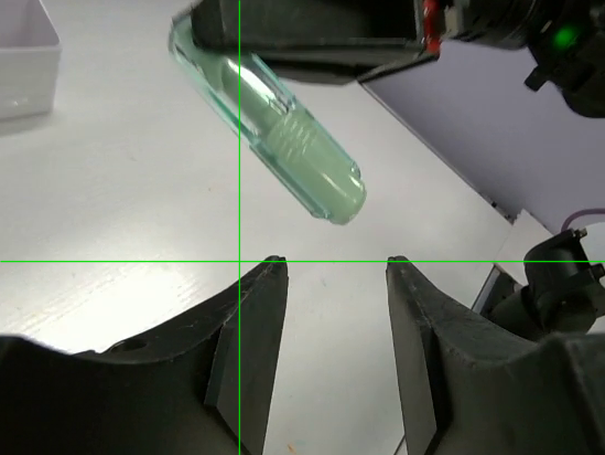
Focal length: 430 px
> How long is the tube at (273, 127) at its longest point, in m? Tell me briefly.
It's 0.087 m long.
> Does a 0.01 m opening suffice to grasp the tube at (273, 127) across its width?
no
